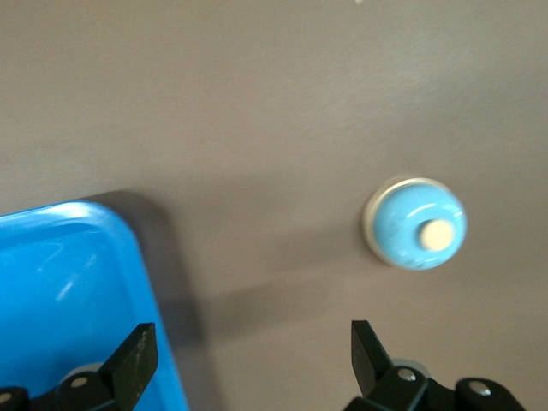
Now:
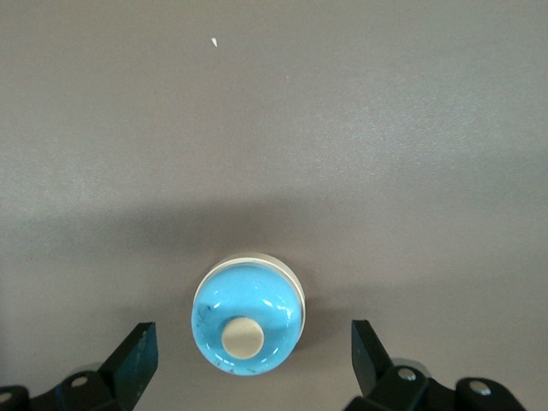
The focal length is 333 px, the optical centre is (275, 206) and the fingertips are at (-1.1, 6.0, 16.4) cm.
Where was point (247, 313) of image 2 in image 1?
[437, 216]
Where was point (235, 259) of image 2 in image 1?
[397, 183]
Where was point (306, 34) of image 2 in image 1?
out of view
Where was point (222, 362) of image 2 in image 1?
[417, 259]
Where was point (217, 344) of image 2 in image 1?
[414, 245]
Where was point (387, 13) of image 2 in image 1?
out of view
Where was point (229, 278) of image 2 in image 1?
[406, 196]
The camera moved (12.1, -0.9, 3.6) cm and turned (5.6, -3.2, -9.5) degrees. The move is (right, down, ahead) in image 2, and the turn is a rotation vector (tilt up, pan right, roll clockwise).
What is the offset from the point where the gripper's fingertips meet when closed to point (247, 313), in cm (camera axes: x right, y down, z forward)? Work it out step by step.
In image 1: (437, 216)
Lens distortion: small
With the camera's turn undone = (437, 216) rotated by (-5.6, 3.2, 9.5) degrees = (456, 279)
Parallax in x = 456 - 247 = 209 px
Pixels from centre = 456 - 275 = 181 px
Depth = (focal length · move right - pixels from centre · move ahead) / parallax = (333 · 12.1 - 181 · 3.6) / 209 = (4029.3 - 651.6) / 209 = 3377.7 / 209 = 16.2 cm
Right of the camera = (x - centre x) · depth / focal length = (247 - 275) · 16.2 / 333 = -1.4 cm
Down from the camera = (y - centre y) · depth / focal length = (313 - 206) · 16.2 / 333 = 5.2 cm
From the fingertips = (right, down, depth) - fingertips = (-1.4, 5.2, 16.2) - (-1.1, 6.0, 16.4) = (-0.3, -0.8, -0.2) cm
Between the fingers? yes
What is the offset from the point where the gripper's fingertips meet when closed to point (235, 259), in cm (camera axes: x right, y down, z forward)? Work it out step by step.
In image 1: (397, 183)
Lens distortion: small
With the camera's turn undone = (397, 183) rotated by (-5.6, 3.2, 9.5) degrees = (418, 238)
Parallax in x = 418 - 235 = 183 px
Pixels from centre = 418 - 275 = 143 px
Depth = (focal length · move right - pixels from centre · move ahead) / parallax = (333 · 12.1 - 143 · 3.6) / 183 = (4029.3 - 514.8) / 183 = 3514.5 / 183 = 19.2 cm
Right of the camera = (x - centre x) · depth / focal length = (235 - 275) · 19.2 / 333 = -2.3 cm
Down from the camera = (y - centre y) · depth / focal length = (259 - 206) · 19.2 / 333 = 3.1 cm
From the fingertips = (right, down, depth) - fingertips = (-2.3, 3.1, 19.2) - (-1.1, 6.0, 16.4) = (-1.2, -2.9, 2.8) cm
Between the fingers? no
